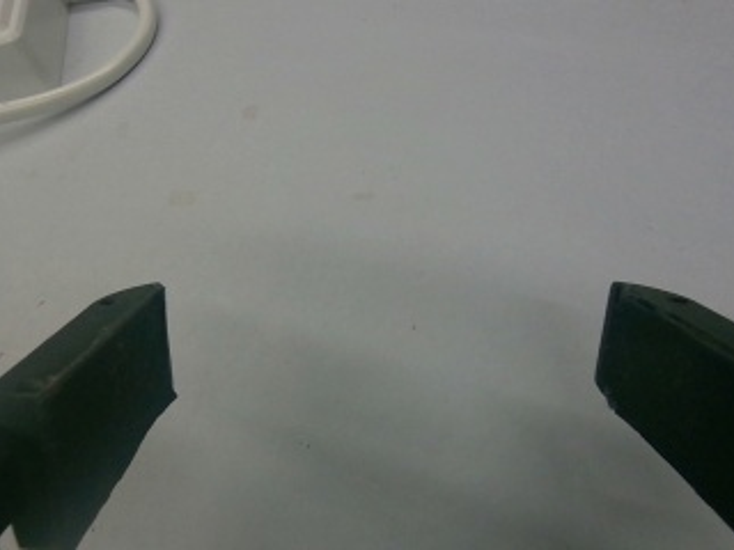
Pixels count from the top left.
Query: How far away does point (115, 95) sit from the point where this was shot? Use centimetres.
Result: about 18.5 cm
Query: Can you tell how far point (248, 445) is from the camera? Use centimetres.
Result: about 11.3 cm
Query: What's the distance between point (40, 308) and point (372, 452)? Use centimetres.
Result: about 10.2 cm
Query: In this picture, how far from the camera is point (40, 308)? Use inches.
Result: about 5.3 in
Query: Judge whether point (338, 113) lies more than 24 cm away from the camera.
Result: no
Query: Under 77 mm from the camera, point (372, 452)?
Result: no
